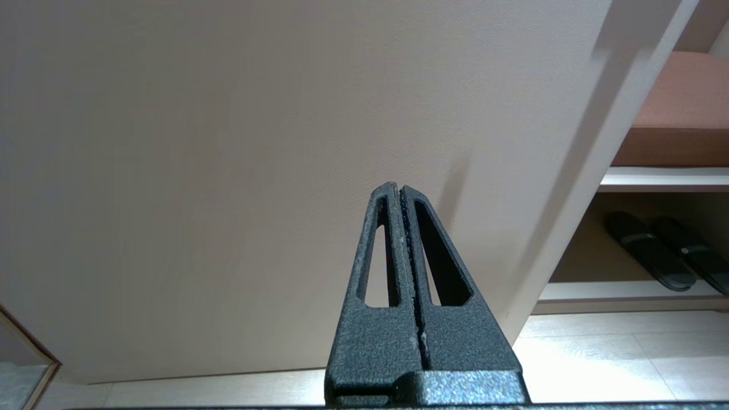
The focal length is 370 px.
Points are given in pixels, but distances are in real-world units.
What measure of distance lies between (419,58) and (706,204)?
3.763 feet

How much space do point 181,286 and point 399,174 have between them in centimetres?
41.5

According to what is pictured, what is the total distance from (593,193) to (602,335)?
554mm

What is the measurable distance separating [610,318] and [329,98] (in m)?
0.958

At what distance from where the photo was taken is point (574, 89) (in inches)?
17.87

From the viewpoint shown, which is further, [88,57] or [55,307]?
[55,307]

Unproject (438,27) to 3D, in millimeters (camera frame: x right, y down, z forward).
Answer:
(77, -195, 394)

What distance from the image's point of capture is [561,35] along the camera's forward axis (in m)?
0.411

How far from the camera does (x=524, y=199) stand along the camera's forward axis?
56.4cm

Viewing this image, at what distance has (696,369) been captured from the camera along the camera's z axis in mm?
876

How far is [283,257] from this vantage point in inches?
23.43

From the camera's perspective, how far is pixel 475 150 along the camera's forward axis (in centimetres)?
49.8

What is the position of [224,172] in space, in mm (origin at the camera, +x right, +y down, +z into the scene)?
(-185, -49, 486)

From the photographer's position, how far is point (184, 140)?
1.484 feet

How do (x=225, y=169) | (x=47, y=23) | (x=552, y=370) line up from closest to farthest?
(x=47, y=23) → (x=225, y=169) → (x=552, y=370)

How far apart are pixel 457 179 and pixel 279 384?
0.606 meters

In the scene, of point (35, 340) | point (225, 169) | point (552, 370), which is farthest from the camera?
point (552, 370)

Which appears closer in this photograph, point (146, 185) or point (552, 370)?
point (146, 185)

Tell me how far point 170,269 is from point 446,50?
52.3cm

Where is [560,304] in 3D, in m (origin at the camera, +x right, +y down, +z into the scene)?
(0.504, 0.247, 0.956)

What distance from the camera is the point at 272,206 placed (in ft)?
1.735

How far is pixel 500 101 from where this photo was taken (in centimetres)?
45.6
